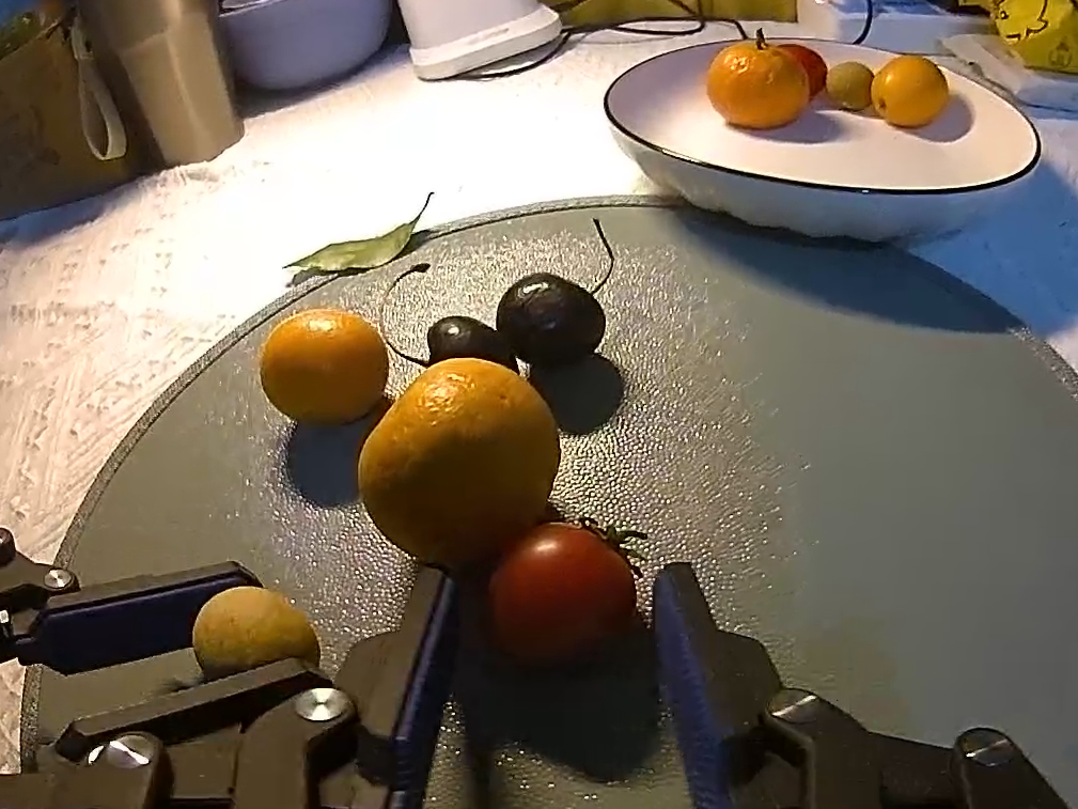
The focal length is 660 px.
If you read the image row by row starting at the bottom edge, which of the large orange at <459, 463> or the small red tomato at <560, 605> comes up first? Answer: the small red tomato
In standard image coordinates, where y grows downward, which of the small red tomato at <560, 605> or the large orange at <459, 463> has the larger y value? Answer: the small red tomato
